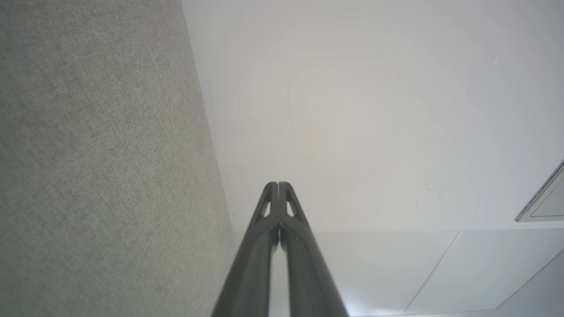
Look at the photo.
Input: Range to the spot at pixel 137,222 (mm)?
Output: I'd estimate 185 millimetres.
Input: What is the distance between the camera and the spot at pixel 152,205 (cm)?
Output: Roughly 20.4 centimetres.
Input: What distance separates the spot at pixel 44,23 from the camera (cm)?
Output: Roughly 11.4 centimetres from the viewpoint.
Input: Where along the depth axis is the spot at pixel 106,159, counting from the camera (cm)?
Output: I'd say 15.6 centimetres.
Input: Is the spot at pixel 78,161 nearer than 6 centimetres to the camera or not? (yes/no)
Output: No.
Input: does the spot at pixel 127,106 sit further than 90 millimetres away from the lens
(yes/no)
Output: Yes.
